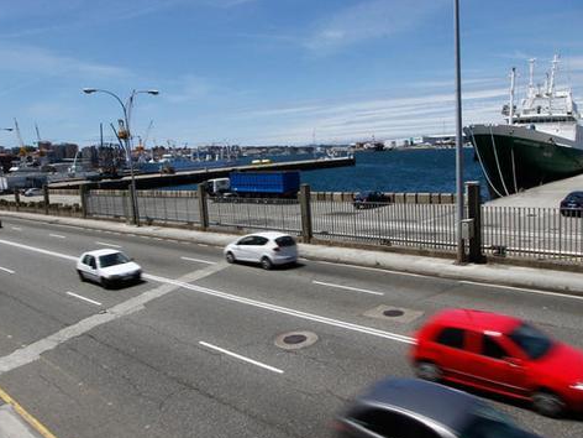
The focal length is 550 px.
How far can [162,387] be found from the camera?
1143 cm

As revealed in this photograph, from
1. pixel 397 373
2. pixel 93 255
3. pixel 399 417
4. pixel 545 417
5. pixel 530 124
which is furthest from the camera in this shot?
pixel 530 124

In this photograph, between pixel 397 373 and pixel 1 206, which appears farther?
pixel 1 206

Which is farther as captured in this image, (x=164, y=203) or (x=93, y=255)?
(x=164, y=203)

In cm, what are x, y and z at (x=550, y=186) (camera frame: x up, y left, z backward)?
(332, -2644, -5512)

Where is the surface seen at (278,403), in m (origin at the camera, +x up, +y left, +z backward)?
(-3.44, 0.23, -10.16)

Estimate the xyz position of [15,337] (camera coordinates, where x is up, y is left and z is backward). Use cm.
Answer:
(-340, 787, -1622)

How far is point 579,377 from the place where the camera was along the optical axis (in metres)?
8.80

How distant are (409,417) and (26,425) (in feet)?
24.5

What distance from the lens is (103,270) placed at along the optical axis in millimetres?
21362

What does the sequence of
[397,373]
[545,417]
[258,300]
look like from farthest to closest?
[258,300] > [397,373] > [545,417]

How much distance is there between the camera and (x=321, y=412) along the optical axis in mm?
9633

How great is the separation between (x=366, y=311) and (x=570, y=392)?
24.7ft

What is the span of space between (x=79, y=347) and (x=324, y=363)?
6787 mm

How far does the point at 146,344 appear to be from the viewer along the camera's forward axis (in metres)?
14.3

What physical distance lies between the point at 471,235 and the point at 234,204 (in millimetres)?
18261

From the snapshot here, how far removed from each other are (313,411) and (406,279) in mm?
11239

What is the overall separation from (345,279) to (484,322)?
1076 cm

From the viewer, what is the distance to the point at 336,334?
544 inches

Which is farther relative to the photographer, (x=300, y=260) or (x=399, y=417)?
(x=300, y=260)

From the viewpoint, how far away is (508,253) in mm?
21468

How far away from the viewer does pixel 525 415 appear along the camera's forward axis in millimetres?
9116

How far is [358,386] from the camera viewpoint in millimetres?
10556
